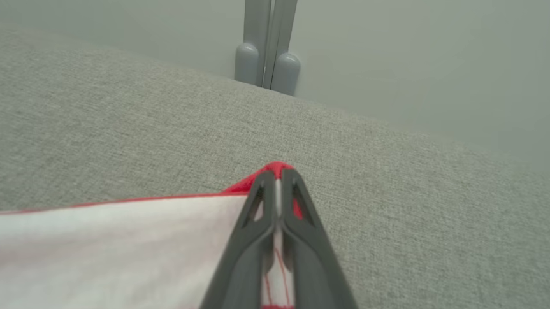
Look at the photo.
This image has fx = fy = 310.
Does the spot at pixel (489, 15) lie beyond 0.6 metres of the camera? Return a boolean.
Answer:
False
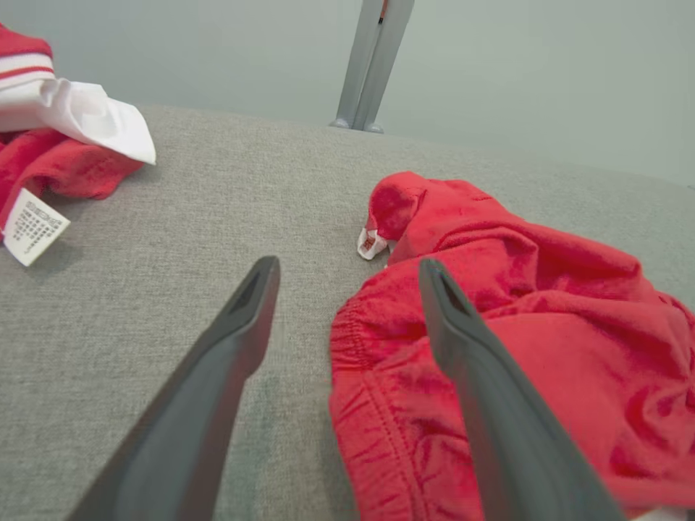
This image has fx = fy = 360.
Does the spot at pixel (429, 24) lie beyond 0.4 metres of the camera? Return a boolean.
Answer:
True
